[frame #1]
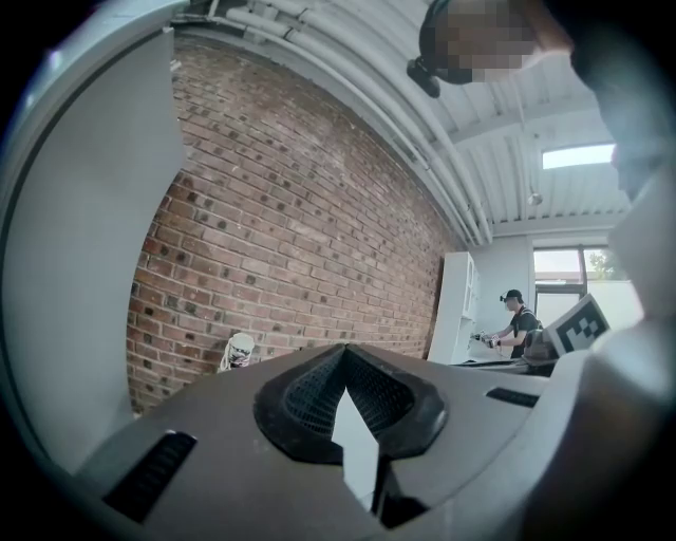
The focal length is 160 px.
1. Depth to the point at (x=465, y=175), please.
Roughly 1.142 meters from the viewpoint.
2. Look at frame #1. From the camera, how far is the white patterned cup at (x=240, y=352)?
Approximately 0.456 meters.
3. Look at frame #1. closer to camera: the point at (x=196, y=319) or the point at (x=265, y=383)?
The point at (x=265, y=383) is closer to the camera.
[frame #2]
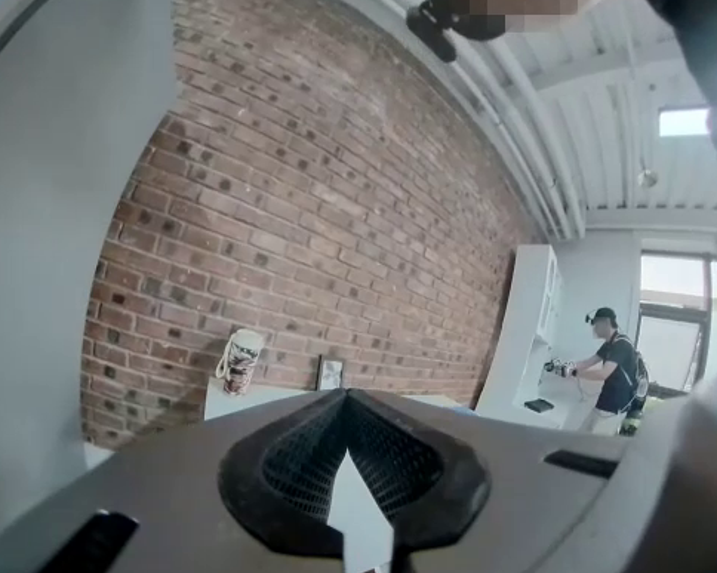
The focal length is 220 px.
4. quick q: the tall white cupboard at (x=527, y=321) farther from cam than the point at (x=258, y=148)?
yes
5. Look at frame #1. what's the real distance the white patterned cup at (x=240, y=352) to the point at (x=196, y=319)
It comes to 0.220 meters.
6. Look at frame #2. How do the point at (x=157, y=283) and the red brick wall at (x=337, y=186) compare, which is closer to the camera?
The point at (x=157, y=283) sits closer.
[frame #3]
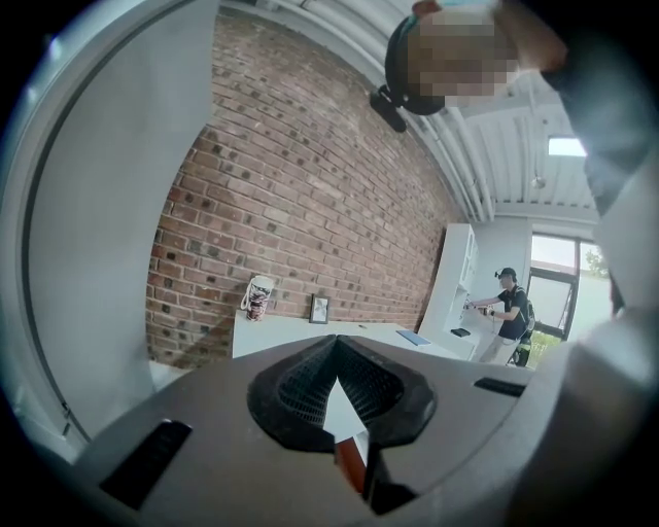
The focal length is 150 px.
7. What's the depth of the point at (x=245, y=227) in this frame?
Maybe 0.585 meters.
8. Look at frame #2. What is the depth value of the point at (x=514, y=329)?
1.406 meters or so.
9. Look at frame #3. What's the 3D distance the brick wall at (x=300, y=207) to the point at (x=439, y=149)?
About 1.618 meters apart.
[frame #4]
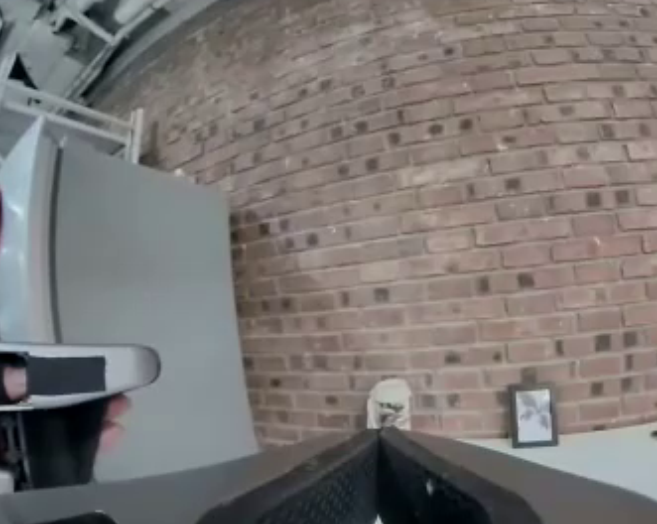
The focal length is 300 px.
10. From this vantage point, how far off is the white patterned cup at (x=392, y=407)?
Approximately 0.603 meters.
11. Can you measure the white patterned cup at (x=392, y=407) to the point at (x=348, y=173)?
That's roughly 0.601 meters.
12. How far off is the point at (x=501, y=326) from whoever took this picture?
That's 0.616 meters.
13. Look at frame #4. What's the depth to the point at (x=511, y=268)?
It's 0.614 meters away.
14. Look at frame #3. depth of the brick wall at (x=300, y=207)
0.695 meters, roughly.
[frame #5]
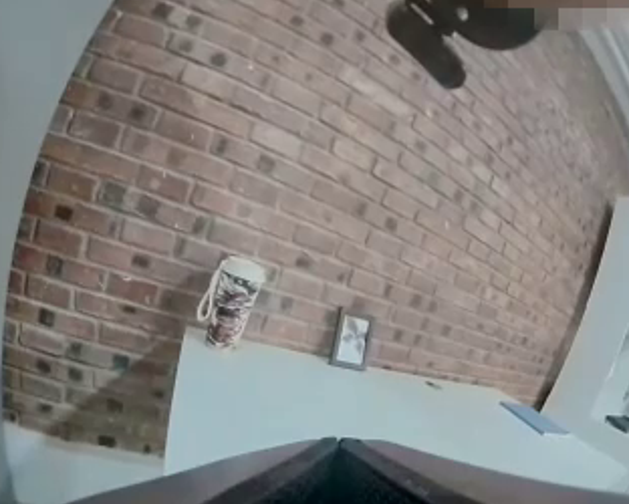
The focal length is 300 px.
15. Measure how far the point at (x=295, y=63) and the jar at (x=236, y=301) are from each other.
The distance is about 0.540 meters.
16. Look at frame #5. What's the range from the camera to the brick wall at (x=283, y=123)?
Estimated at 0.662 meters.
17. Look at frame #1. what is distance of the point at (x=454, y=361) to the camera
Estimated at 1.355 meters.
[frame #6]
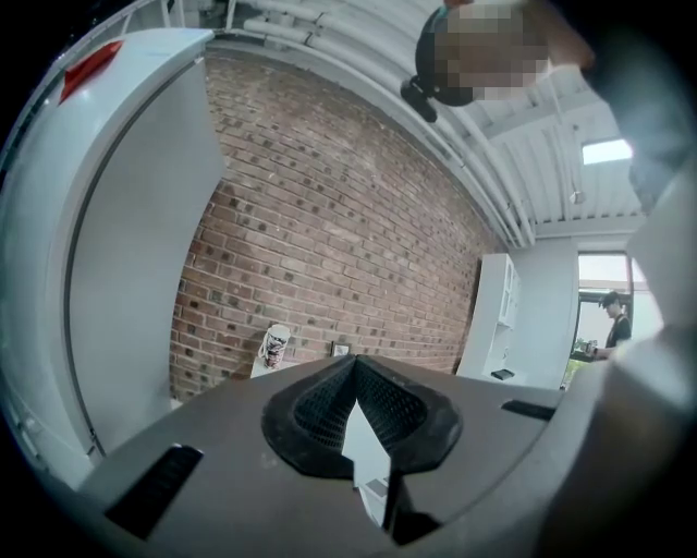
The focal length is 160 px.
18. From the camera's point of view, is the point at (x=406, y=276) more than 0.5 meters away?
yes
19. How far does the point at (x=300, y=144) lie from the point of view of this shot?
The point at (x=300, y=144) sits about 0.691 meters away.
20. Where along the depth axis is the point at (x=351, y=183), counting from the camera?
0.828 meters, roughly.
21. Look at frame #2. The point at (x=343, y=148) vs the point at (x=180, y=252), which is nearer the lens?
Closer: the point at (x=180, y=252)
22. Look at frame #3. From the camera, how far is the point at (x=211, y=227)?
Its depth is about 0.513 meters.
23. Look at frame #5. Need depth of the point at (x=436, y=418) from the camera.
0.590 meters.
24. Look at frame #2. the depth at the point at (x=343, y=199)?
0.765 meters.
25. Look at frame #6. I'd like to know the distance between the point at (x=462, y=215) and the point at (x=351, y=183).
It's about 1.175 meters.
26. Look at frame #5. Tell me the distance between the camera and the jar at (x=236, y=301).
Around 0.560 meters.
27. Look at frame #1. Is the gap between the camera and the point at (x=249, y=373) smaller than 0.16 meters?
yes
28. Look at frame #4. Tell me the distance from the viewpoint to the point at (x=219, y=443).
Close to 0.701 meters.
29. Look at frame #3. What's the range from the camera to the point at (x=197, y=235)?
That's 0.487 meters.
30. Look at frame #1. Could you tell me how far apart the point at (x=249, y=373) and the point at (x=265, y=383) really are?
Just about 0.014 meters.
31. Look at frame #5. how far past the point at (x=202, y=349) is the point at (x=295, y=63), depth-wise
I'd say 0.100 meters.
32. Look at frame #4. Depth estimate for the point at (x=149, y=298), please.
Around 0.618 meters.
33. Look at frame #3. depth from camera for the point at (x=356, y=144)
Looks like 0.801 meters.
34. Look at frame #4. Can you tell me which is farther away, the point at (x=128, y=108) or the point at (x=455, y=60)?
The point at (x=128, y=108) is further.
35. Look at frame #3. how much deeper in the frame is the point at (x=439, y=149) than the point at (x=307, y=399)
It's 1.138 meters farther away.
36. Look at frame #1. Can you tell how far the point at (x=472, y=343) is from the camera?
Maybe 1.781 meters.
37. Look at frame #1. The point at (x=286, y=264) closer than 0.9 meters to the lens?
yes
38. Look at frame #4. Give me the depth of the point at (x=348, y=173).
Depth: 0.800 meters.
